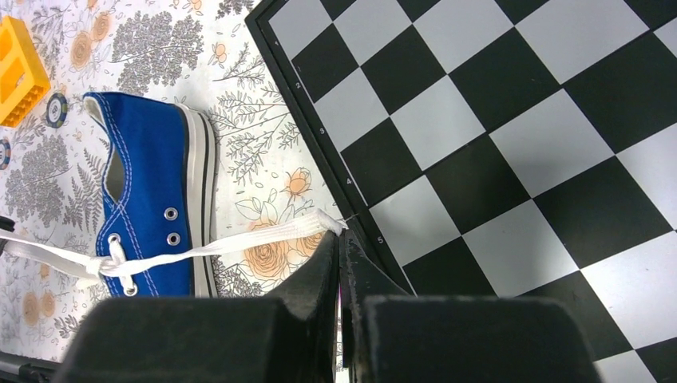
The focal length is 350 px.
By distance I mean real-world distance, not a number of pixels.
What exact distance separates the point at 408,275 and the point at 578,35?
13.4cm

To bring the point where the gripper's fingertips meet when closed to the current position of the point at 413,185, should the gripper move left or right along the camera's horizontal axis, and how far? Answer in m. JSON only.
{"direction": "right", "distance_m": 0.038}

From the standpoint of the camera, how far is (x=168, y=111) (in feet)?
0.792

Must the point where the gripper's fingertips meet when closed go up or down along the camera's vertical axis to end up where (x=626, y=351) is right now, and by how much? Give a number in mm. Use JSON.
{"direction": "down", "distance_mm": 45}

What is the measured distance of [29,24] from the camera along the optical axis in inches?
16.82

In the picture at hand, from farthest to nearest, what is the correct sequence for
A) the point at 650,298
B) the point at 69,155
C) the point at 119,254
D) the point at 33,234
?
the point at 33,234, the point at 69,155, the point at 119,254, the point at 650,298

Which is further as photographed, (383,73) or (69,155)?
(69,155)

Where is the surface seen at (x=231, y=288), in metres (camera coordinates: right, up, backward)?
(-0.083, -0.071, -0.261)

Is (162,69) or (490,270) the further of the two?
(162,69)

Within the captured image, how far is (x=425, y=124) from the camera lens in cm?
17.7

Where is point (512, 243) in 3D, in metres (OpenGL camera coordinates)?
(0.079, -0.022, -0.158)

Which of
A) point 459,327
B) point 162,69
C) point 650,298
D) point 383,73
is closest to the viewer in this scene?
point 459,327

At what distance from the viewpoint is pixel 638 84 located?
0.138 meters

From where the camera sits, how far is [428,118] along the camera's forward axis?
0.580 feet

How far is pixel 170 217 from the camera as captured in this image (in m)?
0.239

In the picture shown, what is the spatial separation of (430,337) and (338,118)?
0.179 metres

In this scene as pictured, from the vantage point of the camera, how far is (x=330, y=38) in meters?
0.205

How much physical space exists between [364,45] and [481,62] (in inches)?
2.56

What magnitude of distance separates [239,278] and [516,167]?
7.92 inches

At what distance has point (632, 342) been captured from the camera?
138 mm

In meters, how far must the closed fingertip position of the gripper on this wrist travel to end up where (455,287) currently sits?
0.066

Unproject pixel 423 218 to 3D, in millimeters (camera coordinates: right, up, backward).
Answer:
(42, -12, -177)

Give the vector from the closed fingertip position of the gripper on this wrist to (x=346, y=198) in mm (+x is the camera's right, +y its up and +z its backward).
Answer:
(4, 17, -47)

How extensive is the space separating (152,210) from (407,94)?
7.12 inches

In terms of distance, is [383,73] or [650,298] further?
[383,73]

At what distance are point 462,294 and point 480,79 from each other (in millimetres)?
104

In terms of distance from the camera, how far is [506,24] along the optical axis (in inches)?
6.34
